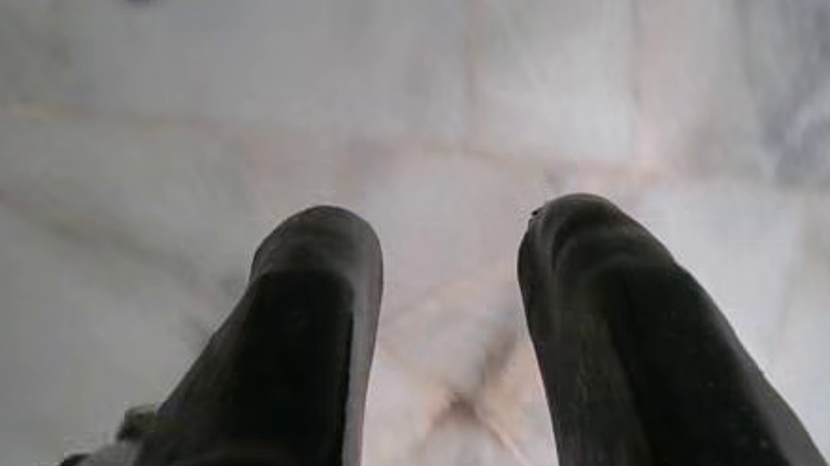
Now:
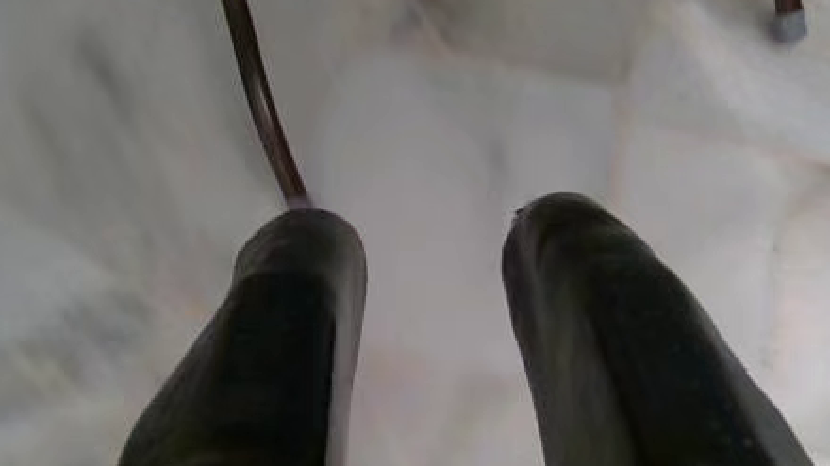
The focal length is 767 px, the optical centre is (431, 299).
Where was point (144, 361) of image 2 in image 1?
out of view
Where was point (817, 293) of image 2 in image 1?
[677, 21]
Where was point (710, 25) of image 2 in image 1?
out of view
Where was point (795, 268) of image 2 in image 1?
out of view
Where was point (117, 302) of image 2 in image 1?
out of view
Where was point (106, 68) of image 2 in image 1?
out of view
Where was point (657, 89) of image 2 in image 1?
out of view
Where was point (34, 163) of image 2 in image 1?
out of view
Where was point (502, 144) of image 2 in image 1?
out of view
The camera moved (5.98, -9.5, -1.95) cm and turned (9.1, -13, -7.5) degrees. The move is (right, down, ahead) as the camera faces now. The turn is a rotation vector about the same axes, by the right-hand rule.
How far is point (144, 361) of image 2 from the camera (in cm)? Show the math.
Same point in image 1: out of view, so can't triangulate
Estimated depth ≈ 73.8 cm
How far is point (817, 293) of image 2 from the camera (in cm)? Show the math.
Same point in image 1: (677, 21)
Lens distortion: small
Corrected for the turn = (677, 21) rotated by (-9.1, 13, 7.5) degrees = (902, 178)
Disparity in y = 178 − 293 = -115 px
Pixels from centre = 178 − 299 = -121 px
Depth = (focal length × move down − pixels from centre × move ahead) ÷ disparity = (767 × (-9.5) − (-121) × (-1.95)) ÷ (-115) = (-7286.5 − 235.95) ÷ (-115) = -7522.45 ÷ (-115) = 65.4 cm
